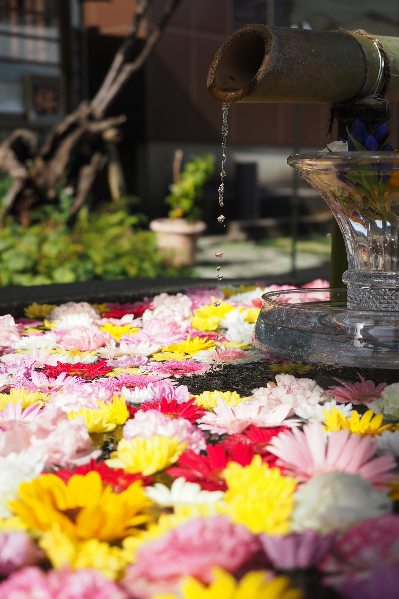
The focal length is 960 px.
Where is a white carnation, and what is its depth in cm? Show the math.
Location: (337, 502)
Endpoints: (293, 508), (386, 495)
Size in the image = sqrt((386 - 293)^2 + (508 - 495)^2) = 94 px
Actual size ≈ 6.2 cm
Depth = focal length * actual size / size in the image = 960 * 6.2 / 94 = 63.3 cm
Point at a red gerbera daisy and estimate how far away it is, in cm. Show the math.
Location: (106, 475)
Endpoints: (57, 470), (151, 481)
Size in the image = sqrt((151 - 57)^2 + (481 - 470)^2) = 95 px
Actual size ≈ 7.1 cm
Depth = focal length * actual size / size in the image = 960 * 7.1 / 95 = 71.7 cm
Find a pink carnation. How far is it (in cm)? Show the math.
Location: (194, 551)
Endpoints: (127, 568), (253, 536)
Size in the image = sqrt((253 - 127)^2 + (568 - 536)^2) = 130 px
Actual size ≈ 8.0 cm
Depth = focal length * actual size / size in the image = 960 * 8.0 / 130 = 59.1 cm
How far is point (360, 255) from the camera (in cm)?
103.0
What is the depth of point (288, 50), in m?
0.960
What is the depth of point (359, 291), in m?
1.023
